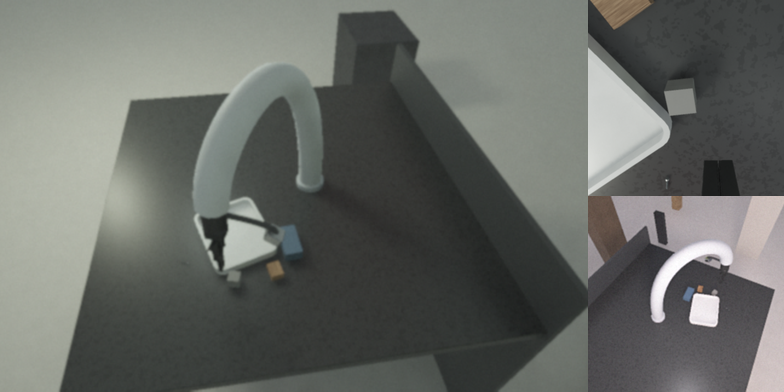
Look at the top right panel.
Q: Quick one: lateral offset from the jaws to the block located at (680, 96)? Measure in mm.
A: Approximately 36 mm left.
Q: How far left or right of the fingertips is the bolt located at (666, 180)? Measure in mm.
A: 69 mm left or so.
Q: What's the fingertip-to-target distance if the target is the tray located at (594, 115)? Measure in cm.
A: Approximately 18.3 cm.
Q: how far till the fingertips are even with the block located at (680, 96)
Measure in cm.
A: About 8.3 cm along the axis.
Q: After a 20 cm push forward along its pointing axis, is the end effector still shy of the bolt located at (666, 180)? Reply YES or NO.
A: NO
